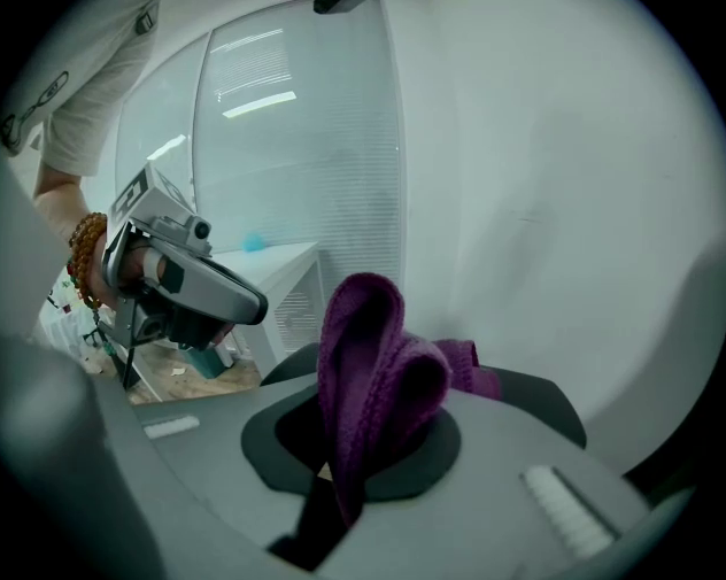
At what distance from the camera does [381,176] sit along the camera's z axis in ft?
2.27

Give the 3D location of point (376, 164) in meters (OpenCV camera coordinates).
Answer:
(0.060, -0.557, 0.672)

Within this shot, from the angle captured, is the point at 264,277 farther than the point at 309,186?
No

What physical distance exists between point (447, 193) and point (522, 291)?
0.54m

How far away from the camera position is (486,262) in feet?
2.06

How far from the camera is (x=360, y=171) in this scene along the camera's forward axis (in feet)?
2.24

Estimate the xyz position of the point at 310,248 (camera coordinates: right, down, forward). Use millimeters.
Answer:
(-203, -161, 648)

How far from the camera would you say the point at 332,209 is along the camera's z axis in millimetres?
748

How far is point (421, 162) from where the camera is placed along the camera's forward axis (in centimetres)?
65.8

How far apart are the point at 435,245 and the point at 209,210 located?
123.0 centimetres

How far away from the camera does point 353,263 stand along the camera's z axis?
0.84m

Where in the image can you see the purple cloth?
(373, 364)

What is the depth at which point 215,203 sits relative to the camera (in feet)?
2.33

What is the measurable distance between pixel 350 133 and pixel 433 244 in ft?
2.11

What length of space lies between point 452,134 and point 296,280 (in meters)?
0.93

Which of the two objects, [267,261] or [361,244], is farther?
[361,244]

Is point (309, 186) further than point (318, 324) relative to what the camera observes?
No

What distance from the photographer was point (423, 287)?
882 mm
